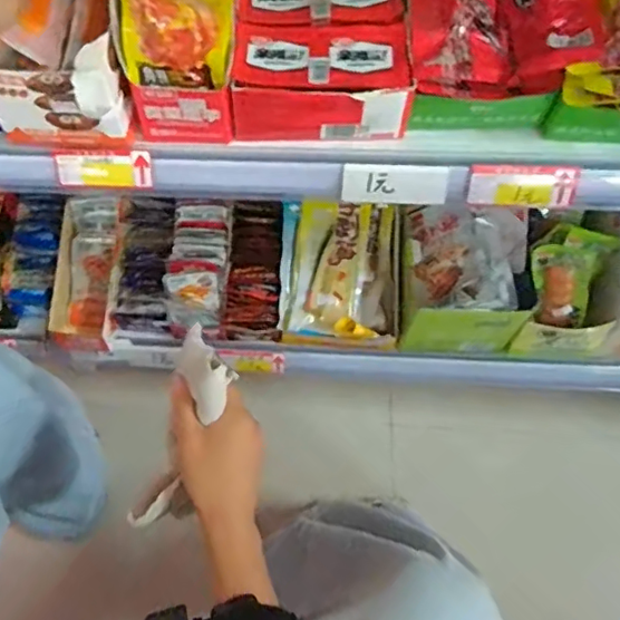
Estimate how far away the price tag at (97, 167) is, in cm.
55.8
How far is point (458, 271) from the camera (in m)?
0.695
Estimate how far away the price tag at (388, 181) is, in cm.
54.3
